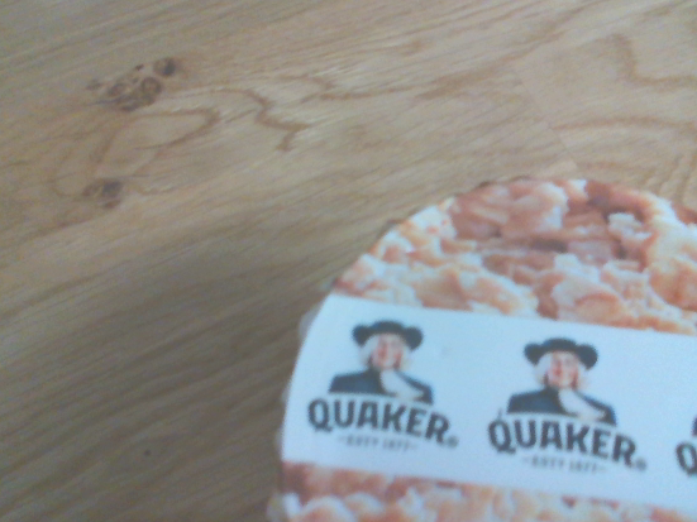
(1) Please tell me the depth of the spot at pixel column 172, row 143 as seen from the camera.
Options: 0.245 meters | 0.456 meters | 0.132 meters
Solution: 0.245 meters
(2) What distance is the spot at pixel column 89, row 202 from the camera at?
Options: 0.484 meters | 0.235 meters
Solution: 0.235 meters
(3) Q: distance between the spot at pixel column 524, row 100 and the spot at pixel column 568, row 460?
Options: 0.236 meters | 0.119 meters | 0.168 meters | 0.085 meters
Solution: 0.168 meters
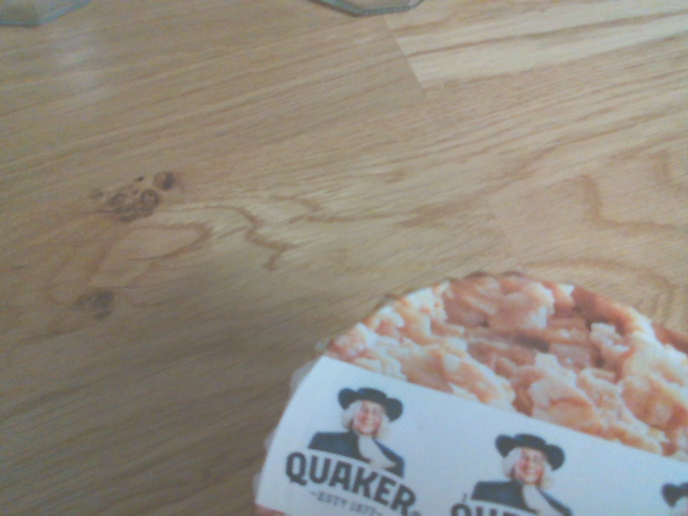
(4) Please tell me the depth of the spot at pixel column 137, row 421 as seen from the camera.
Options: 0.020 meters | 0.043 meters | 0.193 meters | 0.091 meters
Solution: 0.193 meters
(5) What distance is the spot at pixel column 490, row 269 from the camera at?
Options: 0.333 meters | 0.224 meters
Solution: 0.224 meters
(6) Q: distance between the spot at pixel column 485, row 59 and the spot at pixel column 490, row 269?
Options: 0.098 meters | 0.216 meters
Solution: 0.098 meters
